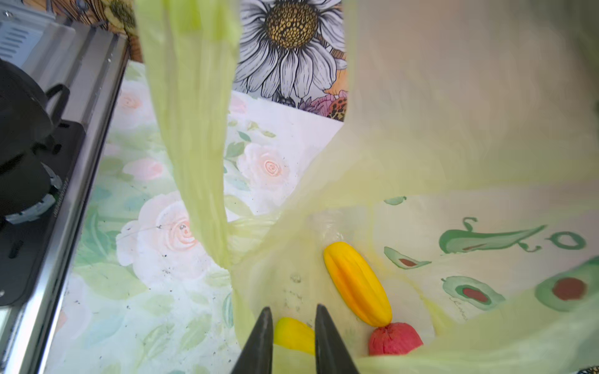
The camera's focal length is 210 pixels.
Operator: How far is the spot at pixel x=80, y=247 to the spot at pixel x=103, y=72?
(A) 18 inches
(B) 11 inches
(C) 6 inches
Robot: (B) 11 inches
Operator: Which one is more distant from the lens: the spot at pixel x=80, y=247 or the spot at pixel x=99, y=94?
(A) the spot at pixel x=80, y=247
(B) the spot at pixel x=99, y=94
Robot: (B) the spot at pixel x=99, y=94
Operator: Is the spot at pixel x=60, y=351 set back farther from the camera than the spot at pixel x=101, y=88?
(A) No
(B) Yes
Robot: (A) No
